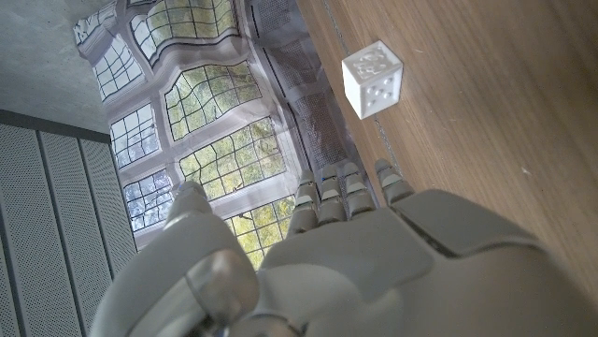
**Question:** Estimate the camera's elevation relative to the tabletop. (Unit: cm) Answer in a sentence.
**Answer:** The camera is at 12.6 centimetres.

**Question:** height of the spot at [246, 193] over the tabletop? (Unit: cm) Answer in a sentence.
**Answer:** It's 35.5 centimetres up.

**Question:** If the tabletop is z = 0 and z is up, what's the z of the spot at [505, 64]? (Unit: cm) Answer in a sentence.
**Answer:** Its height is 0.0 centimetres.

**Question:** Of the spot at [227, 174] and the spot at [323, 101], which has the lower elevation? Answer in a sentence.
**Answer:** The spot at [323, 101] is lower.

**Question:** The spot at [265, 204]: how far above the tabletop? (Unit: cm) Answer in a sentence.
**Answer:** It's 31.4 centimetres up.

